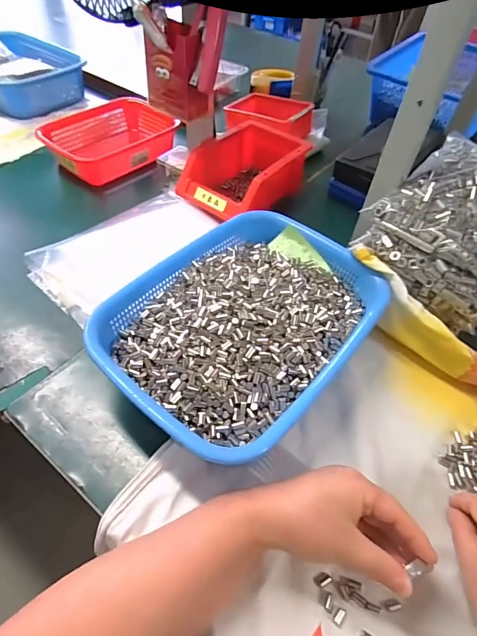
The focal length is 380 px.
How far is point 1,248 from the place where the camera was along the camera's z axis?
64.9 cm

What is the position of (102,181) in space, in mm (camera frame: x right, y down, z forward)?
(-220, -222, 617)

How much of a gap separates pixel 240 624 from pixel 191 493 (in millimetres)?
96

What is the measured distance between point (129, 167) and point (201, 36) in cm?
23.7

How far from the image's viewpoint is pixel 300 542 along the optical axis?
0.856ft

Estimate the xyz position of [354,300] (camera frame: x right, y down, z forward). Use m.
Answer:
(0.131, -0.020, 0.432)

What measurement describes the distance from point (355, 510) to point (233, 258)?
0.283 metres

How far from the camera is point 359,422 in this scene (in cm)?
37.9

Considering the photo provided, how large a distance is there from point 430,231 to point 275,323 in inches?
7.45

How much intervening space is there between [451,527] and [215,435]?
211 millimetres

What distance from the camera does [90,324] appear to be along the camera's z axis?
13.47 inches

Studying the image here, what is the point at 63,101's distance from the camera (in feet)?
2.479

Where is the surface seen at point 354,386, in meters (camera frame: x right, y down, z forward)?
(0.123, 0.073, 0.406)

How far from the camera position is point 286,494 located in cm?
27.7

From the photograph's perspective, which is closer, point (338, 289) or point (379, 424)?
point (379, 424)

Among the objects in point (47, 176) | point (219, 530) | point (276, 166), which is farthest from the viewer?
point (47, 176)

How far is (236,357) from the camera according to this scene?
1.142 feet

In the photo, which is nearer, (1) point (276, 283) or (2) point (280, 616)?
(2) point (280, 616)

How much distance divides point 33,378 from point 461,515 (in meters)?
0.414

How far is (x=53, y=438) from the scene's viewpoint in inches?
13.78

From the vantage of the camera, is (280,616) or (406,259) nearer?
(280,616)

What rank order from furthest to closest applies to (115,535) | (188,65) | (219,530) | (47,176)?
(47,176), (188,65), (115,535), (219,530)

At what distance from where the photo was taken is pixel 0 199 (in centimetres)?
64.8
